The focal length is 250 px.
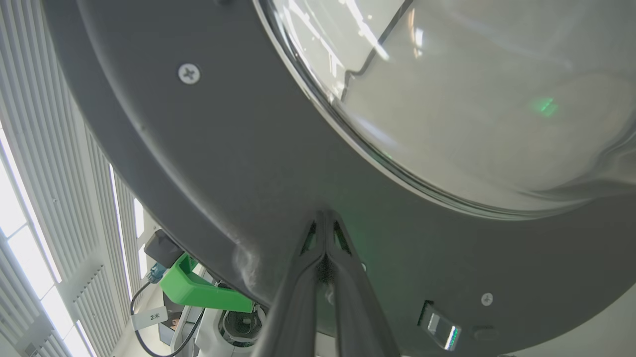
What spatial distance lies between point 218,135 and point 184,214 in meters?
0.04

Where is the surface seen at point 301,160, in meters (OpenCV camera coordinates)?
(-0.007, -0.016, 0.105)

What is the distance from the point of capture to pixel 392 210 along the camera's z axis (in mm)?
117

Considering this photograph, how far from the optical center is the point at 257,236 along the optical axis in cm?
10.8

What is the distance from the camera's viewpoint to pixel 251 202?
0.10 meters

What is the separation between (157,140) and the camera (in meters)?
0.10

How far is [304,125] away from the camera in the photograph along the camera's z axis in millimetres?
104

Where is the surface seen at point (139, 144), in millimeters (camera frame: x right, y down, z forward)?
(-71, -21, 95)

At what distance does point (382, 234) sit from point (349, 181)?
33mm

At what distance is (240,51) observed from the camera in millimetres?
95

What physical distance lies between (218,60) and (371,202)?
87 mm

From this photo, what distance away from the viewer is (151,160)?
9.6 centimetres

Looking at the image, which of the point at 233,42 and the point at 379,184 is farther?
the point at 379,184

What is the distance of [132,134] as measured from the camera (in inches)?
3.70

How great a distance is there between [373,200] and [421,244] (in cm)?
3.7

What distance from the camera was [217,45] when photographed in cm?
9.2

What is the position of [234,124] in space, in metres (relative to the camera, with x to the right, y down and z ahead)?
(-0.033, -0.029, 0.096)

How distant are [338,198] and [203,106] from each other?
66mm
